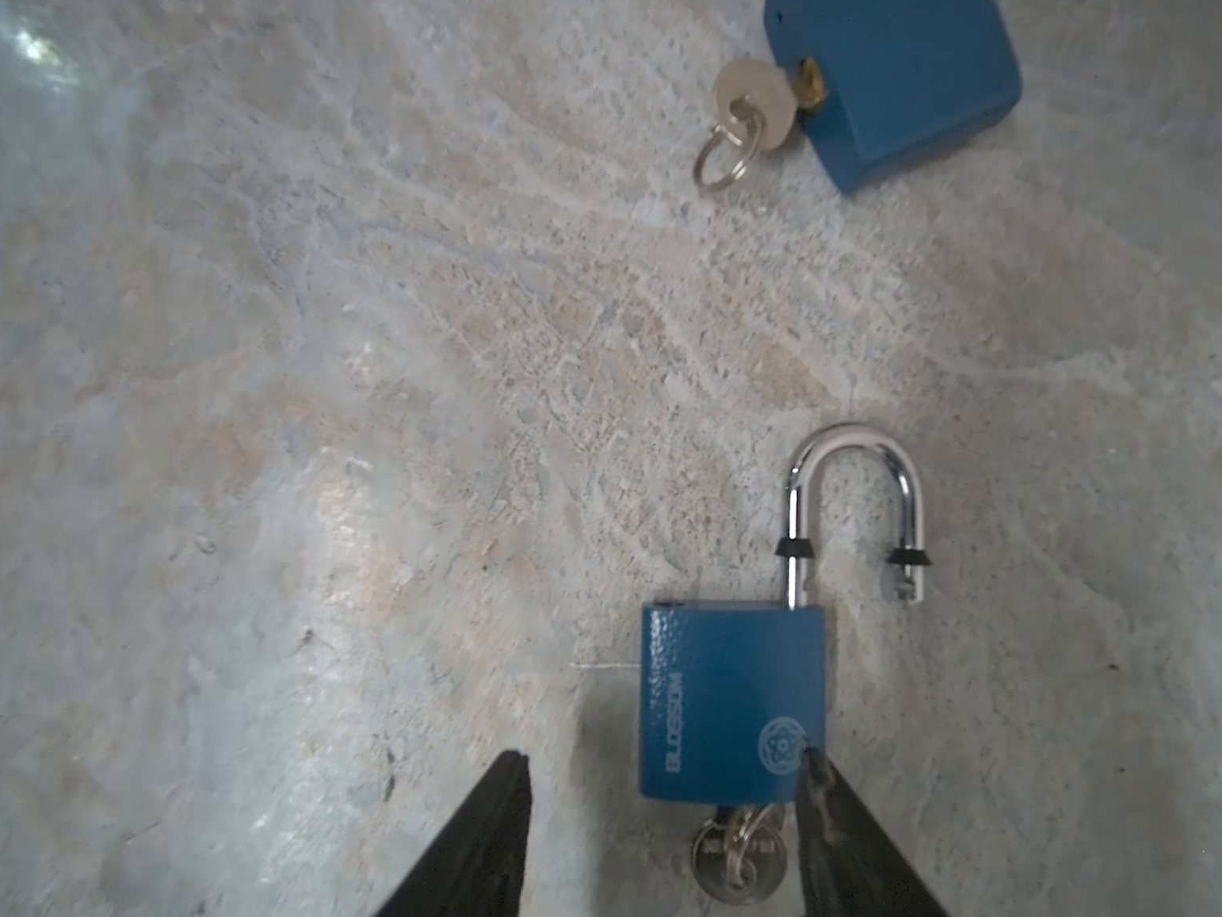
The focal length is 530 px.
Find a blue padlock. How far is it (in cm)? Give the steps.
Pixel: (899, 30)
Opposite edges: (821, 80), (997, 7)
Apparent span = sqrt((997 - 821)^2 + (80 - 7)^2) = 191 px
True span: about 4.0 cm
Depth = focal length * true span / apparent span = 530 * 4.0 / 191 = 11.1 cm
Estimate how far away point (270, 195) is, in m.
0.120
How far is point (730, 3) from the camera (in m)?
0.127
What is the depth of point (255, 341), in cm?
11.8
